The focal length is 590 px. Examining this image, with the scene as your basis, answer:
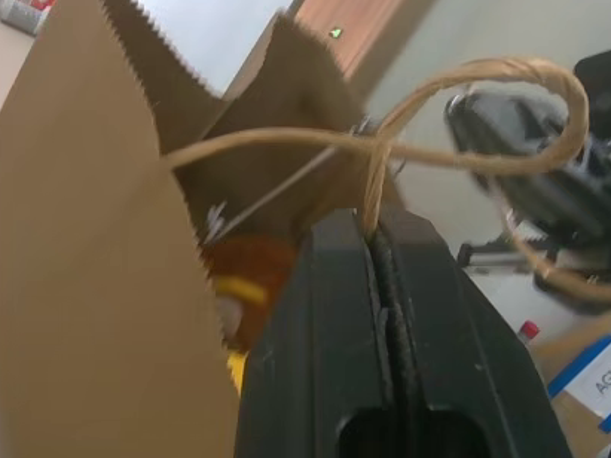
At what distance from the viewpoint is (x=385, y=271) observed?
74 mm

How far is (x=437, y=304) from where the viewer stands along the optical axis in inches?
2.61

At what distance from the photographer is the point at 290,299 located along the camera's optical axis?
72 mm

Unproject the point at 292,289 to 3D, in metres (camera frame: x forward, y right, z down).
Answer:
(0.074, -0.002, 0.007)

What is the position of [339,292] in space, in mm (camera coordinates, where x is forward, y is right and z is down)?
(69, 4, 7)

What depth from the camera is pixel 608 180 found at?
0.189 metres

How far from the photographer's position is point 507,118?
0.174 meters

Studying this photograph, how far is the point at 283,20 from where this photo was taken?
0.211 meters

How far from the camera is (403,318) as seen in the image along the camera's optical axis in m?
0.065

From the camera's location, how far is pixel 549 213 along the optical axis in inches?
7.63

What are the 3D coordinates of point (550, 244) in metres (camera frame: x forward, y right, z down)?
(0.210, 0.088, 0.005)

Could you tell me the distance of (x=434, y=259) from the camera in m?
0.074
